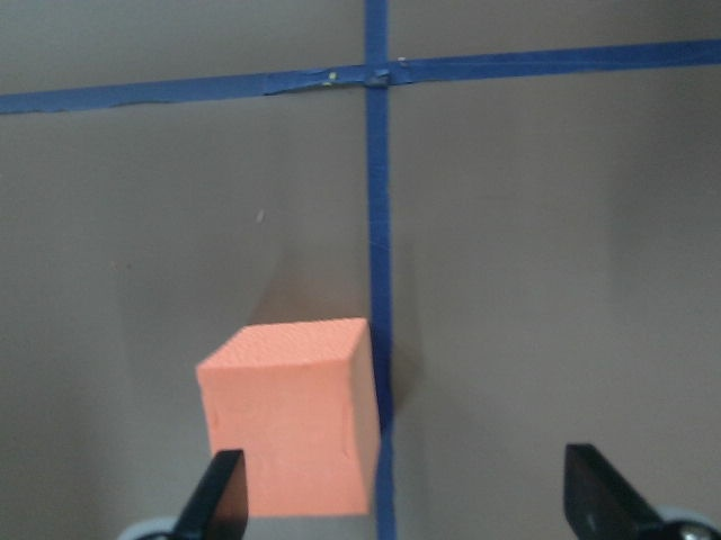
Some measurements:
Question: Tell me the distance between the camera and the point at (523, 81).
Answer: 0.222 m

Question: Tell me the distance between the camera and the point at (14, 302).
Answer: 0.261 m

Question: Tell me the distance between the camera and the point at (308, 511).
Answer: 0.199 m

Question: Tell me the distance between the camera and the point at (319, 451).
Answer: 0.195 m

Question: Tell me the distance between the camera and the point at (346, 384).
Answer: 0.190 m

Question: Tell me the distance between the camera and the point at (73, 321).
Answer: 0.260 m

